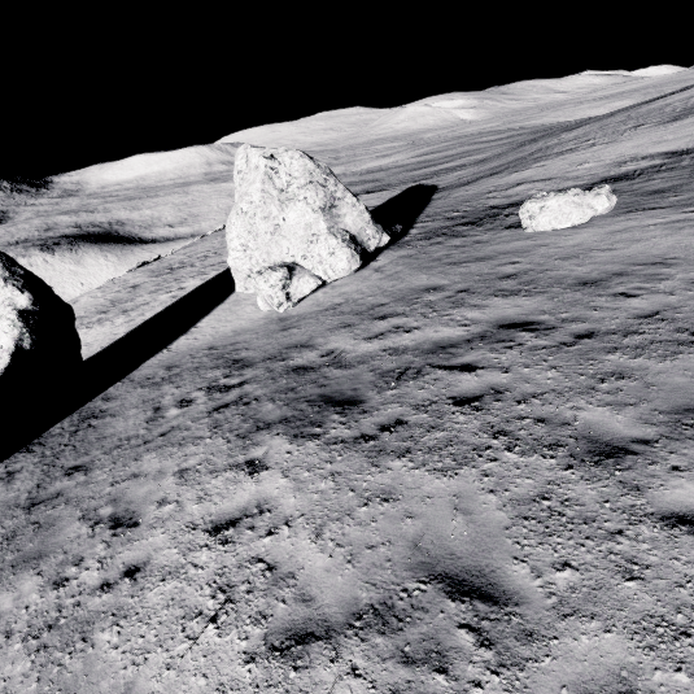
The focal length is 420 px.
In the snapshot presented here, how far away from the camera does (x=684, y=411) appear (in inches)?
211

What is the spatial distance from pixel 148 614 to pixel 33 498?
6149mm

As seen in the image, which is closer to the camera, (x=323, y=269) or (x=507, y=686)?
(x=507, y=686)

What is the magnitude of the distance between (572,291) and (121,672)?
1018 cm

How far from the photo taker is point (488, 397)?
22.3 feet

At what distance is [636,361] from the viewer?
6529 mm

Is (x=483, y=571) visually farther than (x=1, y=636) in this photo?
No

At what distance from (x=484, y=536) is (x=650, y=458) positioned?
7.48ft

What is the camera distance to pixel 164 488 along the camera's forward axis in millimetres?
7732

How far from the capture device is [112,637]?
5449 mm

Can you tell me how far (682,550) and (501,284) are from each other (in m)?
7.89

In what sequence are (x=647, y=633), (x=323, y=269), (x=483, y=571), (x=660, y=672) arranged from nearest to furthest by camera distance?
1. (x=660, y=672)
2. (x=647, y=633)
3. (x=483, y=571)
4. (x=323, y=269)

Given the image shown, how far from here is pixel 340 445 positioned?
22.2 feet

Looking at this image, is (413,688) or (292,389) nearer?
(413,688)

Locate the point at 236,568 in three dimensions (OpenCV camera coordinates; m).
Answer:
(-1.37, 2.77, 5.49)

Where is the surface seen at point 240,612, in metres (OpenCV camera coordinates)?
(-1.18, 2.98, 4.95)

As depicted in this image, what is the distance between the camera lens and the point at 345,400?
8.00 meters

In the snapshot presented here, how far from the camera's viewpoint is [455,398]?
22.9 ft

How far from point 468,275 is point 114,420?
11.0 meters

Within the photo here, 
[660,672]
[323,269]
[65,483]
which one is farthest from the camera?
[323,269]

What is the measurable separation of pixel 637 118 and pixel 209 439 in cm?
4030

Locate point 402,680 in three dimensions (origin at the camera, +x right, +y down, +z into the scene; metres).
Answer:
(0.50, 2.89, 3.78)

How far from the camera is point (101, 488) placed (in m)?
8.89
